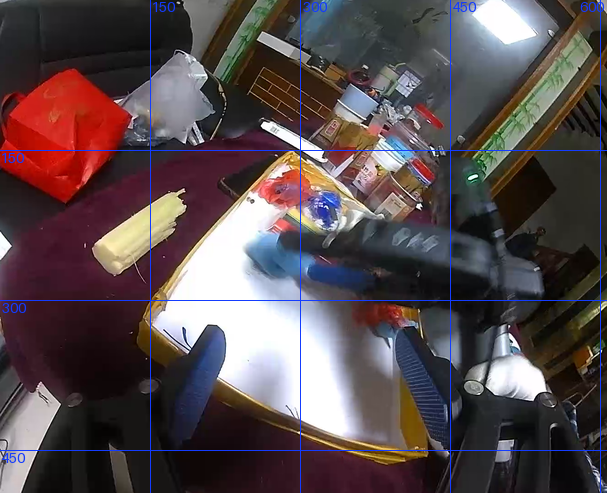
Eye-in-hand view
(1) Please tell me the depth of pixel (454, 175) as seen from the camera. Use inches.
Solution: 6.7
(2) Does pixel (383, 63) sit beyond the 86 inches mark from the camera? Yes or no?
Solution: no
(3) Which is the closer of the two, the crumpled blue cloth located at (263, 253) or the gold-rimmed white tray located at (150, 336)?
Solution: gold-rimmed white tray
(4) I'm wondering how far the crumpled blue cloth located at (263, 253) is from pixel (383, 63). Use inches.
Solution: 57.8
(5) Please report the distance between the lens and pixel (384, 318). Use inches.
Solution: 11.2
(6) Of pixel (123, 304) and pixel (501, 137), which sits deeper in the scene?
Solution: pixel (501, 137)
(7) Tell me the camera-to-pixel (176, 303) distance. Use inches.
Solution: 7.1
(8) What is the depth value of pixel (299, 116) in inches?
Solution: 52.0
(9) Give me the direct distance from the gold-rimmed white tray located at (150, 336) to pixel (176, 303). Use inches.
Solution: 1.9
